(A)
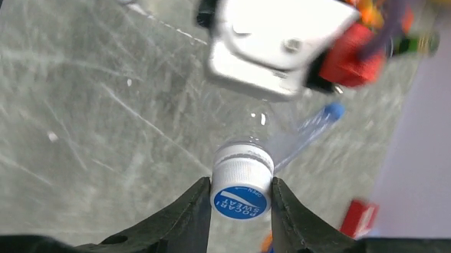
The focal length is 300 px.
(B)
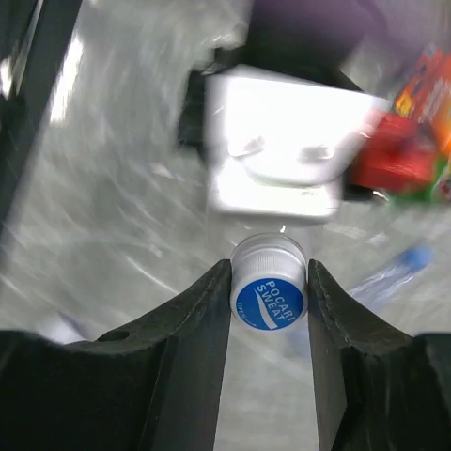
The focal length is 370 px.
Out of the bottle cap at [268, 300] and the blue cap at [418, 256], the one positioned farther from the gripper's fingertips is the blue cap.
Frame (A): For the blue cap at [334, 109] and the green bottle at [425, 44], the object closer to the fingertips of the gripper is the green bottle.
